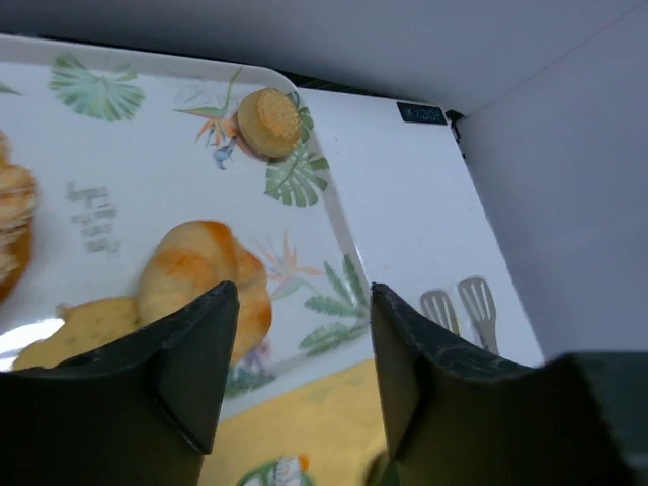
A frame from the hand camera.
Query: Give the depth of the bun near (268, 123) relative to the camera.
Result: Looks like 37 centimetres.
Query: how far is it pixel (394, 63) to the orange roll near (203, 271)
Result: The distance is about 39 centimetres.
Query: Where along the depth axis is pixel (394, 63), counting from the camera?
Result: I'd say 51 centimetres.
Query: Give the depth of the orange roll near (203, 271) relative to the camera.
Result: Its depth is about 27 centimetres.
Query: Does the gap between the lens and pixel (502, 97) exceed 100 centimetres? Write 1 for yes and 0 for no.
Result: 0
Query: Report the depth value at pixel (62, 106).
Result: Depth: 31 centimetres.
